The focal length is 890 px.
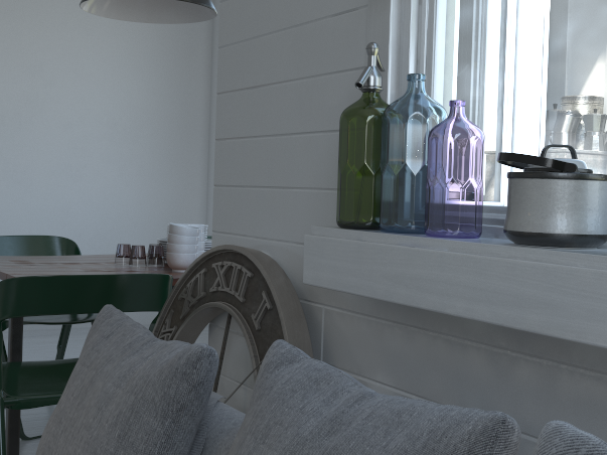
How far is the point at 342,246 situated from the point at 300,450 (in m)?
0.61

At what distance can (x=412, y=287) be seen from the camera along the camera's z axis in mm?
1710

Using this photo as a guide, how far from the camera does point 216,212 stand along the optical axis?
9.37 ft

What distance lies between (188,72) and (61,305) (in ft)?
18.6

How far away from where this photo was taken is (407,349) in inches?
78.5

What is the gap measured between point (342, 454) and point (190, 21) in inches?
138

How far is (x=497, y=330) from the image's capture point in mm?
1745

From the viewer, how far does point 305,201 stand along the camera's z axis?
238 cm

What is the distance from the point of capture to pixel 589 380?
1551mm

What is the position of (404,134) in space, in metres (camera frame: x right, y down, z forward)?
(0.91, -0.84, 8.04)

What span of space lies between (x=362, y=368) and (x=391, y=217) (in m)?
5.83

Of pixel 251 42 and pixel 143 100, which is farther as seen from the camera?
pixel 143 100

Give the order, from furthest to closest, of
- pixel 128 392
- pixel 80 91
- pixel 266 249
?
pixel 80 91 > pixel 266 249 > pixel 128 392

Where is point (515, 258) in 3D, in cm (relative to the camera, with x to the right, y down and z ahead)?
(35, 5, 149)

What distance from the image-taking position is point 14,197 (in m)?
7.67

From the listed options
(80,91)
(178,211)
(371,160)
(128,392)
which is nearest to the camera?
(128,392)

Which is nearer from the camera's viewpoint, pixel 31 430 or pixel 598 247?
pixel 598 247

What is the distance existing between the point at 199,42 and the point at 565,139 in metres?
7.12

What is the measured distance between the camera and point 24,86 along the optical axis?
7652 millimetres

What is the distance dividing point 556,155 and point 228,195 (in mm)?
1297

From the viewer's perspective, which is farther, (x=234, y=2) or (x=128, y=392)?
(x=234, y=2)

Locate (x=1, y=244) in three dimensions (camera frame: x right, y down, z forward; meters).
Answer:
(-1.69, 0.09, 4.95)

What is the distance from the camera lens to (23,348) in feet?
22.7
